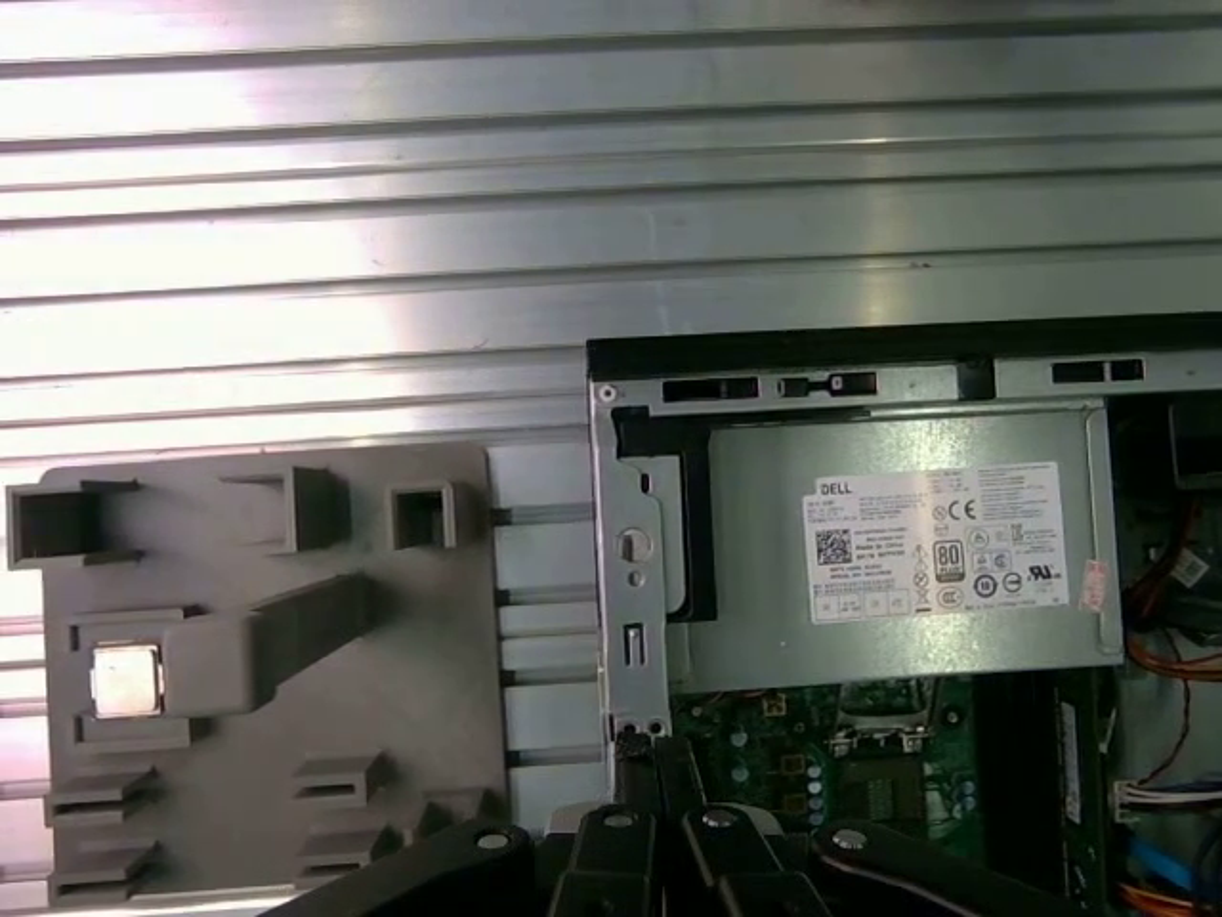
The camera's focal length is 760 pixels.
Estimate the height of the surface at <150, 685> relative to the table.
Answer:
About 1.6 cm.
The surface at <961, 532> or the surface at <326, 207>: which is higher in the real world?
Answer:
The surface at <961, 532>.
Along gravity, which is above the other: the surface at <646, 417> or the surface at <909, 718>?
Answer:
The surface at <646, 417>.
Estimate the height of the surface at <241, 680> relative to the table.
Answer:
About 14.3 cm.
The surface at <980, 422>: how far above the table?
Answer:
About 15.8 cm.
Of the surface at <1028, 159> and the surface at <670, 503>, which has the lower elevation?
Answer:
The surface at <1028, 159>.
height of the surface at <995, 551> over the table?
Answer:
About 15.7 cm.
